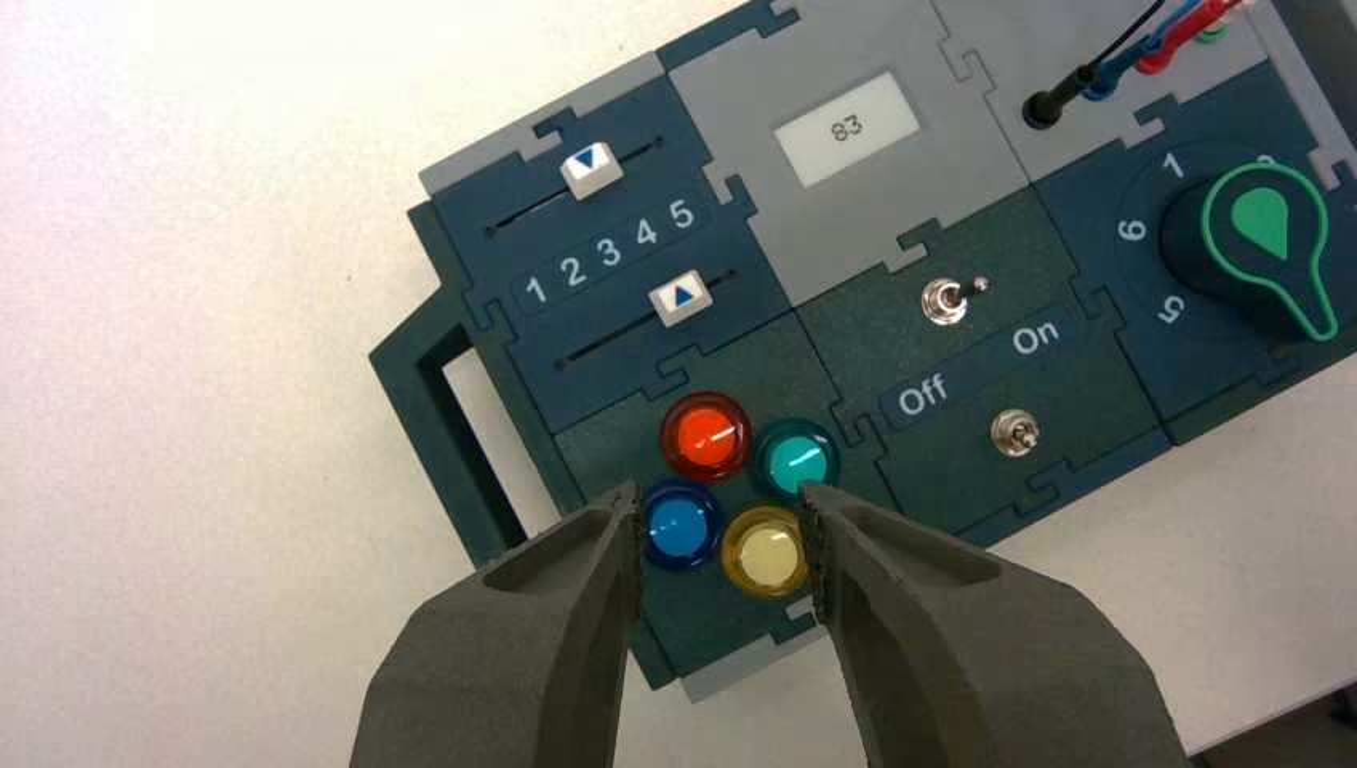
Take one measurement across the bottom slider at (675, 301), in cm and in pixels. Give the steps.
True size ~ 2.0 cm
Edges: (656, 312), (705, 285)
Size in the image = sqrt((705 - 656)**2 + (312 - 285)**2) = 56 px
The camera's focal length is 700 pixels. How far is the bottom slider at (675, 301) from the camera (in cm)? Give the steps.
Depth = focal length * true size / size in the image = 700 * 2.0 / 56 = 25.0 cm
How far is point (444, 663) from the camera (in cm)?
7.2
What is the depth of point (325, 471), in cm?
34.5
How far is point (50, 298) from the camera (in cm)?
35.0
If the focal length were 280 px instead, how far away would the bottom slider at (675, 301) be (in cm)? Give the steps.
Depth = focal length * true size / size in the image = 280 * 2.0 / 56 = 10.0 cm
